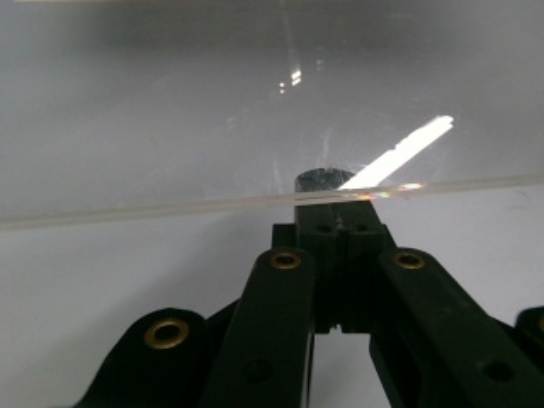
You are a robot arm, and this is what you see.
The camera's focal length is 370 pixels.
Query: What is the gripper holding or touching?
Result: It appears to be gripping the edge of a clear, see-through sheet or panel.
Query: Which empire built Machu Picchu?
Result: Machu Picchu was built by the Inca Empire.
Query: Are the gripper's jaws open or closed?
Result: closed or nearly closed
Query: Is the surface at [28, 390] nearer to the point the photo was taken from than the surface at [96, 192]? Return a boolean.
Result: true
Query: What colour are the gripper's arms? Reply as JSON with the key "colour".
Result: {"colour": "black"}
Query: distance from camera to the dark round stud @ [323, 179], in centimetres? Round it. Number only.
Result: 12
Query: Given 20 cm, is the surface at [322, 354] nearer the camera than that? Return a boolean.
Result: true
